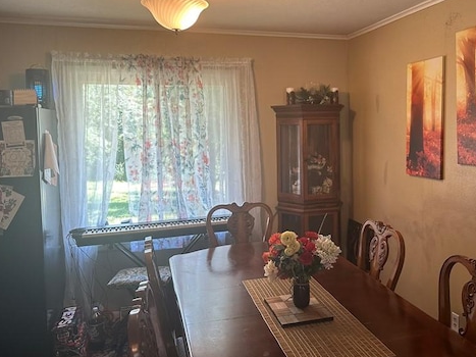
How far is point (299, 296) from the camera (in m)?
1.830
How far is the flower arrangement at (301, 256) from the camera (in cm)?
179.4
